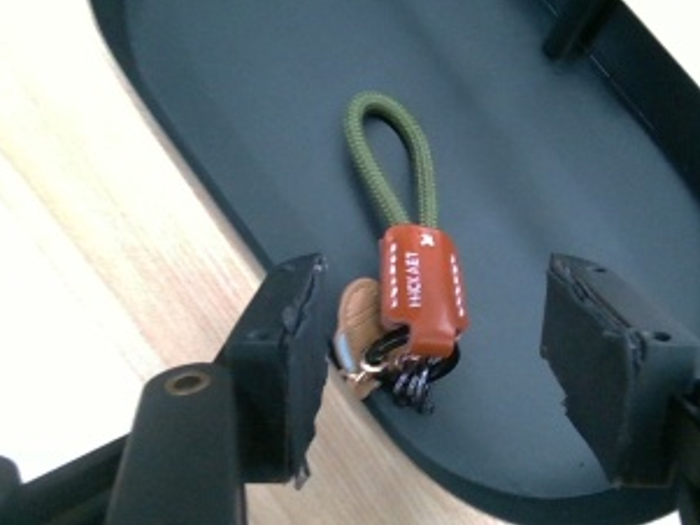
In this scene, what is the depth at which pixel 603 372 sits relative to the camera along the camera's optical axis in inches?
2.98

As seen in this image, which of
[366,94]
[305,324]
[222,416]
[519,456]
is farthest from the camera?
[366,94]

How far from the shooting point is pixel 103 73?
205mm

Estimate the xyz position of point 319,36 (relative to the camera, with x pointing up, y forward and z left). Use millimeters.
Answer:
(90, 203, 12)

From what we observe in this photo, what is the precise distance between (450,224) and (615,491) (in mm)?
110

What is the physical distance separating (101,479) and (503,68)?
7.57 inches

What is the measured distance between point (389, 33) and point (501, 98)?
52 millimetres

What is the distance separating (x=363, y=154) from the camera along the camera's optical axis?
0.627ft

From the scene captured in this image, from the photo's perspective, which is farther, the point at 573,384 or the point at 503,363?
the point at 503,363

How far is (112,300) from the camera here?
0.191 meters

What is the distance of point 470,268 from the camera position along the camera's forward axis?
186 millimetres

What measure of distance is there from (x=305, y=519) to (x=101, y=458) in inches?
5.02

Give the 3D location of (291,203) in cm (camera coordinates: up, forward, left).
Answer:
(2.2, 19.3, 2.1)

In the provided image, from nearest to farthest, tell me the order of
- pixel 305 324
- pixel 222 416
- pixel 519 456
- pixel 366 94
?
pixel 222 416 < pixel 305 324 < pixel 519 456 < pixel 366 94

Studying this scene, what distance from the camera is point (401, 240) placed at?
0.167 meters

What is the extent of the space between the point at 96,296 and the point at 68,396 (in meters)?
0.036

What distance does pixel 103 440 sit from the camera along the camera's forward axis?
183 mm

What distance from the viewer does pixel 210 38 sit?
0.205m

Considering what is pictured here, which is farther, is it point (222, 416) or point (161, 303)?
point (161, 303)

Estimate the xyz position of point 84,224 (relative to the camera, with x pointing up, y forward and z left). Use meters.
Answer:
(0.014, 0.195, 0.098)

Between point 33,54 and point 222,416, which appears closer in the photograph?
point 222,416

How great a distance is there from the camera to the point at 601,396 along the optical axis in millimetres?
76

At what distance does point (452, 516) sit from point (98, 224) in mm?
166
